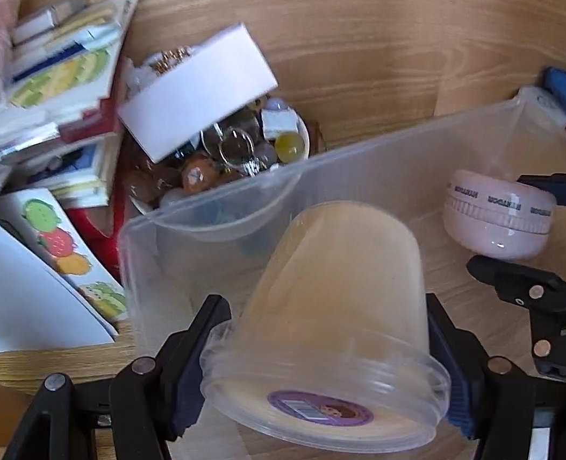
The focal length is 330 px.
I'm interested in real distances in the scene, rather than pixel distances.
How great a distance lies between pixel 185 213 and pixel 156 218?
0.013 meters

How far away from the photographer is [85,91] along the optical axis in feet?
0.293

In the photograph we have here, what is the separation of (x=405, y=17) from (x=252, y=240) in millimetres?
186

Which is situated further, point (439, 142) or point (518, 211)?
point (439, 142)

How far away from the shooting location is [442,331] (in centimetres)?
8.4

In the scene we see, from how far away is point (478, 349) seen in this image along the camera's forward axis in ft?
0.242

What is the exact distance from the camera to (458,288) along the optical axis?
17.9cm

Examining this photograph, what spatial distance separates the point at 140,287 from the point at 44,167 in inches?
2.53

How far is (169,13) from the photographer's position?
0.513 feet

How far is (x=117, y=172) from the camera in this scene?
16.0 centimetres

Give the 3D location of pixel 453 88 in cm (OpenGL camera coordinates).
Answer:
(15.1, 12.7, -24.7)

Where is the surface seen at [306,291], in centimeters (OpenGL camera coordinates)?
(0.6, -1.5, -8.2)

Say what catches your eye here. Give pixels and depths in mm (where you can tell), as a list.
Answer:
- clear plastic storage bin (146, 255)
- clear plastic tub (334, 319)
- white box (200, 88): 133 mm

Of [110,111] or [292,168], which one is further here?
[292,168]

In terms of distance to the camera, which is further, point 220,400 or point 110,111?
point 110,111

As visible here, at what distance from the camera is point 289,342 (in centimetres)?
6.9

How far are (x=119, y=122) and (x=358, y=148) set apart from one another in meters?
0.113

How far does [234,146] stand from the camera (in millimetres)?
164
